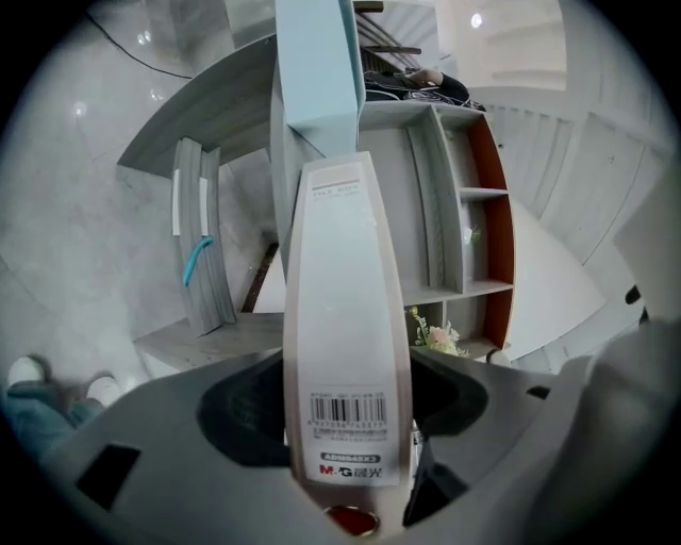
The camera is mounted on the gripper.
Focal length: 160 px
Operator: Figure out whether the surface at <415, 302> or the surface at <402, 202> is nearer the camera. Answer in a sentence.
Robot: Of the surface at <415, 302> and the surface at <402, 202>, the one nearer the lens is the surface at <415, 302>.
Operator: Quick one: depth of the surface at <418, 225>? Answer in a sentence.
Robot: The distance from the camera to the surface at <418, 225> is 512 mm.
Operator: Please report the distance between the lens and the surface at <466, 234>. Answer in a sentence.
Robot: Looking through the camera, the surface at <466, 234> is about 411 mm away.
Operator: The surface at <480, 349> is less than 960 mm from camera, true?
Robot: Yep
Operator: The surface at <480, 349> and the surface at <466, 234>: distance? Answer in a sentence.
Robot: As the crow flies, the surface at <480, 349> to the surface at <466, 234> is 437 mm.
Operator: Estimate the real-world distance between the surface at <415, 302> and the surface at <422, 172>. Answer in a sentence.
Robot: The straight-line distance between the surface at <415, 302> and the surface at <422, 172> is 441 mm.
